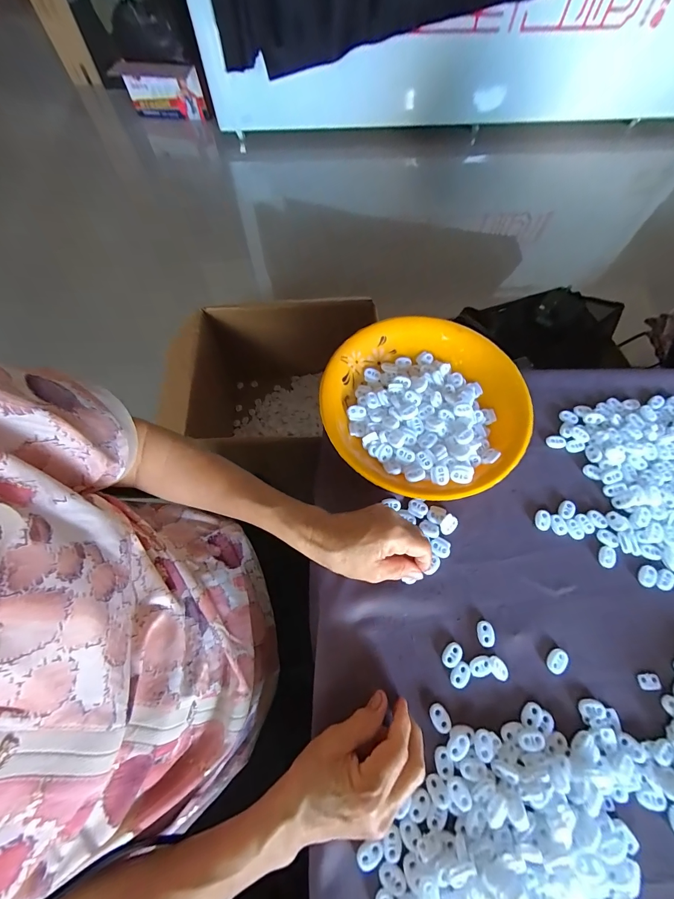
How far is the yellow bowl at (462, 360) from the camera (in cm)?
42.6
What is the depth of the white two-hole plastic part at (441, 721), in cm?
31.6
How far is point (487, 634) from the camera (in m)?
0.34
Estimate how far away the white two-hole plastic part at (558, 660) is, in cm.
33.6
